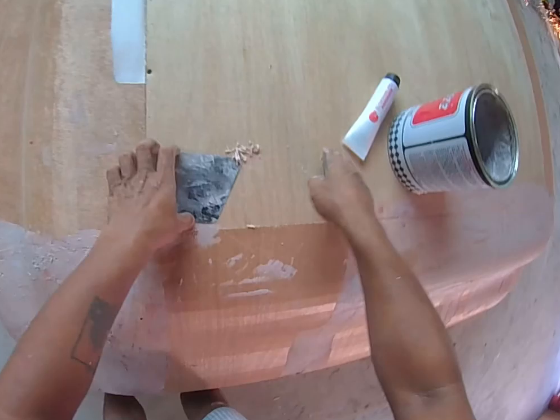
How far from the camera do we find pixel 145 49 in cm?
45.0

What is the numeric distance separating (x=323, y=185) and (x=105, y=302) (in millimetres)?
288

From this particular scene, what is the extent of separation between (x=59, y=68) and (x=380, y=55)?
1.898 ft

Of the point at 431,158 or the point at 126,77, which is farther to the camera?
the point at 431,158

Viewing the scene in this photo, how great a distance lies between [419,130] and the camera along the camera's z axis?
0.547 meters

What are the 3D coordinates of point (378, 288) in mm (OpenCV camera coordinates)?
(113, 86, 369)

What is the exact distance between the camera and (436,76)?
695mm

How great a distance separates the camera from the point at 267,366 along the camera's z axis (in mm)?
748

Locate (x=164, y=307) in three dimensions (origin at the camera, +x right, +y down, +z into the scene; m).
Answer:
(-0.161, 0.143, 0.466)

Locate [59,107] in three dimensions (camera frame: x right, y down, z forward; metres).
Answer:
(-0.307, -0.147, 0.404)

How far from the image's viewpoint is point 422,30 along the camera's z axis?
0.675m

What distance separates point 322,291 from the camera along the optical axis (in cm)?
57.6

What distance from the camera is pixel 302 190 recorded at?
0.544m

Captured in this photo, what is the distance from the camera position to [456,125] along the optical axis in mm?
463

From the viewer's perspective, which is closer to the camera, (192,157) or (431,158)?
(192,157)

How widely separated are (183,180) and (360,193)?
0.795 feet

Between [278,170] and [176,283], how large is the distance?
0.227 meters

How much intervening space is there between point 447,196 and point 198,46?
1.849ft

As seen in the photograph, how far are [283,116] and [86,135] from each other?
0.983 ft

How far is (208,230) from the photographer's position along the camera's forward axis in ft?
1.610
